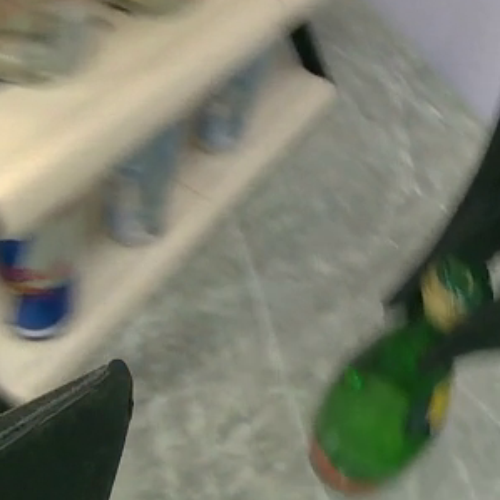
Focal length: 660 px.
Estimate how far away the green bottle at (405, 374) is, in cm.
33.0
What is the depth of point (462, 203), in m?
0.272
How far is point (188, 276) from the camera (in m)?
0.545
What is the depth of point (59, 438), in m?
0.113
